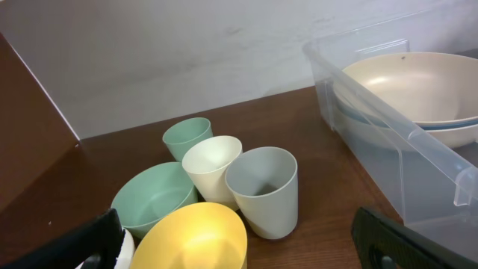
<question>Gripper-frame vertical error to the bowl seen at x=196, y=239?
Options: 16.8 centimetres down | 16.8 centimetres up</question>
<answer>16.8 centimetres down</answer>
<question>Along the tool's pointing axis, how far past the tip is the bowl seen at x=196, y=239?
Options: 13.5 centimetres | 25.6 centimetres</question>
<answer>13.5 centimetres</answer>
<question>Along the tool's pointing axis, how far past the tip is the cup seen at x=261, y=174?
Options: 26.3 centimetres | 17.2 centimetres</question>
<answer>17.2 centimetres</answer>
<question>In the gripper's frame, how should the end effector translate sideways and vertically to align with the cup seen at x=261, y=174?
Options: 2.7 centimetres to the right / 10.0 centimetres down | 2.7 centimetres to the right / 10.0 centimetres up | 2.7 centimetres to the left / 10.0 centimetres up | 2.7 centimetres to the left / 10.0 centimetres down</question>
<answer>2.7 centimetres to the right / 10.0 centimetres down</answer>
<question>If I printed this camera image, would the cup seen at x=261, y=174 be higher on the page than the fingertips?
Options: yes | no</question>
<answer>yes</answer>
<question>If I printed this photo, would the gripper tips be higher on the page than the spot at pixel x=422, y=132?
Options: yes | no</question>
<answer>no</answer>
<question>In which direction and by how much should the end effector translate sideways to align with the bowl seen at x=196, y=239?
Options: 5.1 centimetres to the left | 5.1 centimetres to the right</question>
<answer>5.1 centimetres to the left</answer>
